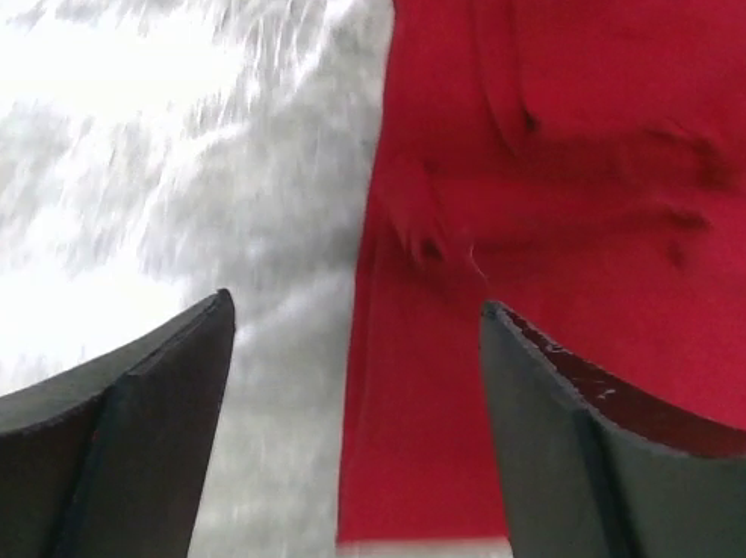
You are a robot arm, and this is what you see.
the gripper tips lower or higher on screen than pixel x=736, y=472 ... higher
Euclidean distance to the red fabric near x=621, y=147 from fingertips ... 15 cm
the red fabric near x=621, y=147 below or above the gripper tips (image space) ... above
